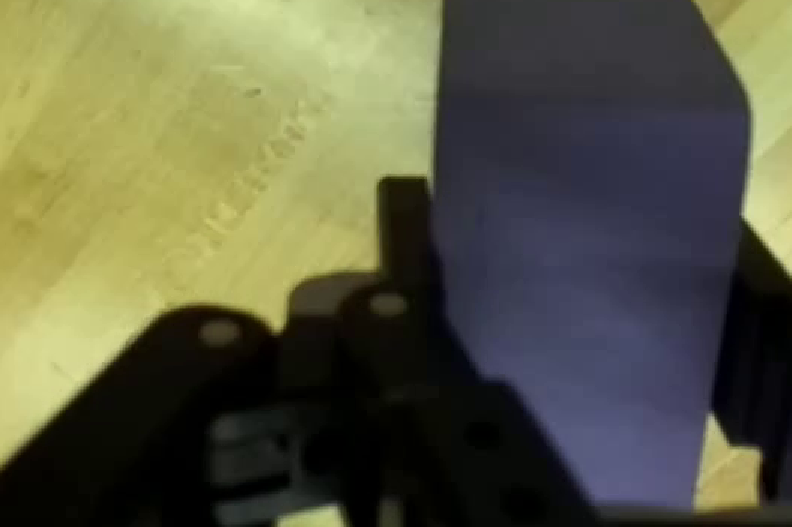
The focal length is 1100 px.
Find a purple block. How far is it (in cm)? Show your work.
Pixel: (594, 209)
Endpoints: (430, 211), (739, 232)
Size in pixels = √((739 − 430)² + (232 − 211)²) = 310 px
Physical size ≈ 3.7 cm
Distance = focal length × physical size / size in pixels = 1100 × 3.7 / 310 = 13.1 cm
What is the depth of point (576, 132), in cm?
12.9
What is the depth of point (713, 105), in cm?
12.8
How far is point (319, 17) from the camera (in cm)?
23.1
